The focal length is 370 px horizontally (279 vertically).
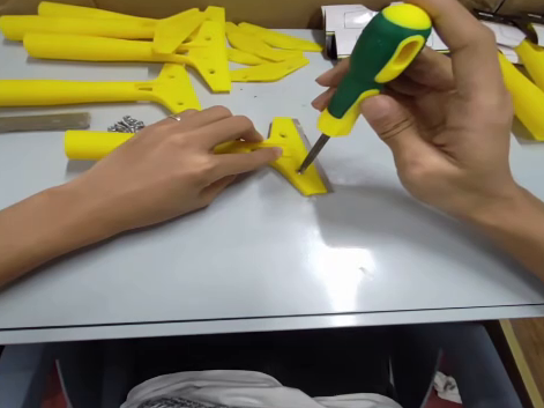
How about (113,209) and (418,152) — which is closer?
(418,152)

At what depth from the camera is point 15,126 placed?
301mm

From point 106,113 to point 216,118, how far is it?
13.1 cm

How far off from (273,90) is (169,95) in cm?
9.6

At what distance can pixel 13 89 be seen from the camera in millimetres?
296

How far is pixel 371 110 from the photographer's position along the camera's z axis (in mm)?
196

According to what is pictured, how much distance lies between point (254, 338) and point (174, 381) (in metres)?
0.110

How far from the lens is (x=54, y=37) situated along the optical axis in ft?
1.038

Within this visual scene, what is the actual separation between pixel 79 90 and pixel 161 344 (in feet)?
1.374

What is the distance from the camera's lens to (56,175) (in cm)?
28.5

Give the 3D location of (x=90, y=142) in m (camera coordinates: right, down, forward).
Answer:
(-0.127, -0.057, 0.254)

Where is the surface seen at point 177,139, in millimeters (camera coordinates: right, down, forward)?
(-56, -51, 216)

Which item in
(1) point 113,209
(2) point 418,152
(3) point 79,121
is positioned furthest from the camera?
(3) point 79,121

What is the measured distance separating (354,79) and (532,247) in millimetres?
167

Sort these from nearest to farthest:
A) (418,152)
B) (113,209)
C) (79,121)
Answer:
(418,152), (113,209), (79,121)

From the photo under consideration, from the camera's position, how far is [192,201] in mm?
239

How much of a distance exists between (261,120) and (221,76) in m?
0.071

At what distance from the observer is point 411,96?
0.706ft

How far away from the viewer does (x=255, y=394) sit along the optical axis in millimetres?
390

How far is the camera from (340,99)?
0.203m

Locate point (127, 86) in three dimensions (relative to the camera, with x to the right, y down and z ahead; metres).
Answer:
(-0.126, -0.136, 0.314)
